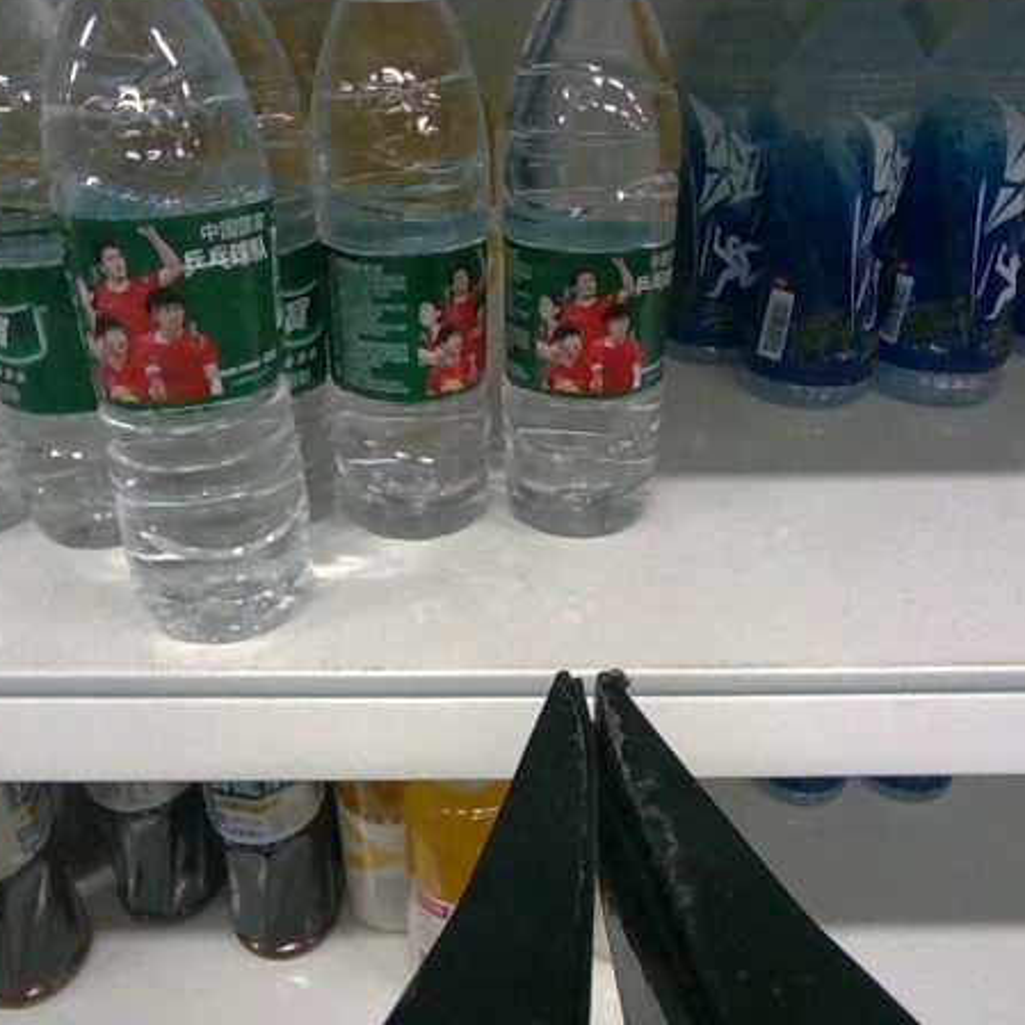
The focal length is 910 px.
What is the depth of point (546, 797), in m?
0.08
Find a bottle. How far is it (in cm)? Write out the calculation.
Position in the image: (398, 170)
Endpoints: (320, 233), (485, 233)
Span in the image = 485 − 320 = 165 px
Real span ≈ 5.7 cm
Distance from the camera = focal length × real span / span in the image = 910 × 5.7 / 165 = 31.4 cm
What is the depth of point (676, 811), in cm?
7.5
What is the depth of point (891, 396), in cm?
49.3
